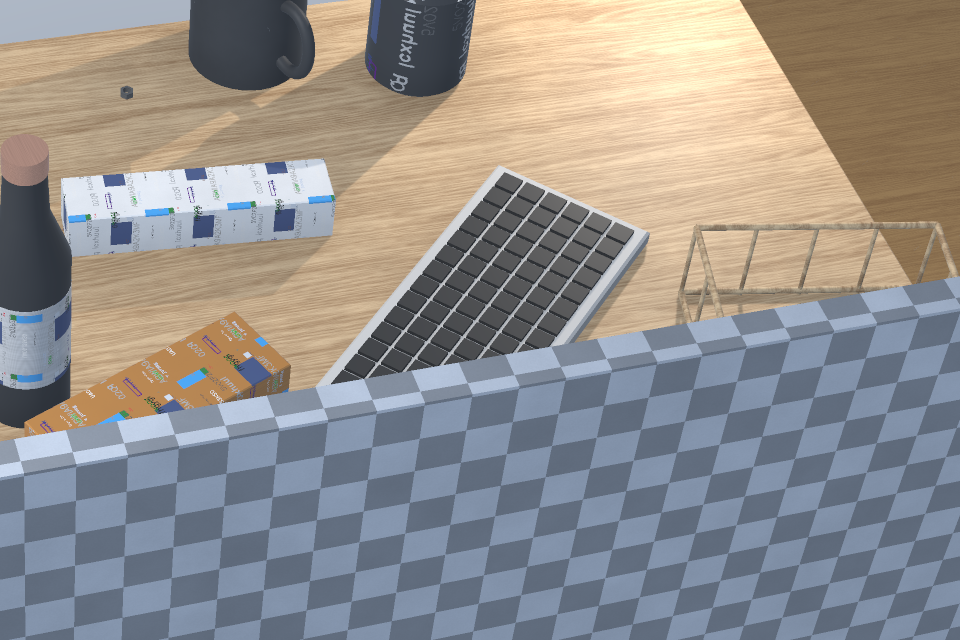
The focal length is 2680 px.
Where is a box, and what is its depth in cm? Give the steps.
Position in the image: (197, 207)
Endpoints: (195, 168), (201, 245)
Size in pixels = sqrt((201 - 195)^2 + (245 - 168)^2) = 77 px
Actual size ≈ 5.8 cm
Distance = focal length * actual size / size in pixels = 2680 * 5.8 / 77 = 201.9 cm
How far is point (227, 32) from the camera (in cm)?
205.8
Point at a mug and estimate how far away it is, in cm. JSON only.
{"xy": [250, 42], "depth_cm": 206.2}
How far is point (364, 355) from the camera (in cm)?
189.5
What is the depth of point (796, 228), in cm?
195.7
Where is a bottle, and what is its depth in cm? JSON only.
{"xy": [32, 287], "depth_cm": 173.4}
